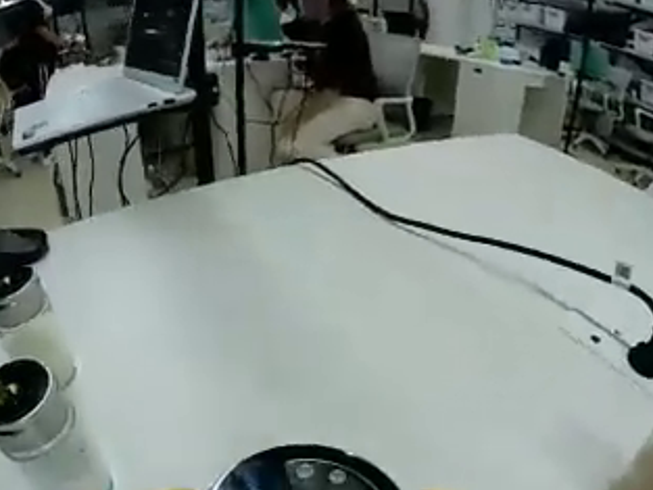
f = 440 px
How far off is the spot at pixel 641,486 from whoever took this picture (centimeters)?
That's 17 cm.

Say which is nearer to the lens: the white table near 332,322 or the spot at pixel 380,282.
That's the white table near 332,322.

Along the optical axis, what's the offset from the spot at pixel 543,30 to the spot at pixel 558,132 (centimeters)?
Approximately -83 cm.

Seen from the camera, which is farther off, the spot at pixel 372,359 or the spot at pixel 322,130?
the spot at pixel 322,130

